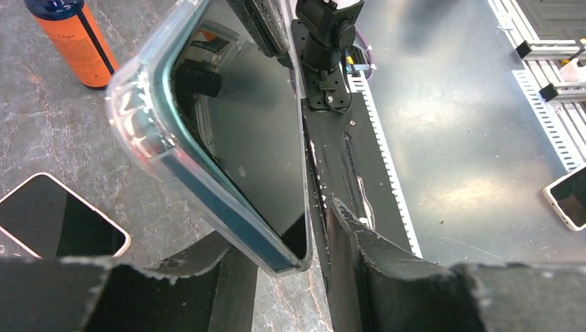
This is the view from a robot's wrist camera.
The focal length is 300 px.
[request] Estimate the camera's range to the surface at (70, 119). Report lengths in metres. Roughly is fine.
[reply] 0.43
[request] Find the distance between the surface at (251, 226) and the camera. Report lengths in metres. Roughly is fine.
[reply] 0.07
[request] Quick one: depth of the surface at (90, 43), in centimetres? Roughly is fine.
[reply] 39
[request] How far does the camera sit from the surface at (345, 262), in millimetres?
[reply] 78
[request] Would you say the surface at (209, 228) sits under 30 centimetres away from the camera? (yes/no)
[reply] no
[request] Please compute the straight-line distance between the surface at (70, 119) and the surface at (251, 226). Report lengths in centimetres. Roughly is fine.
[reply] 48
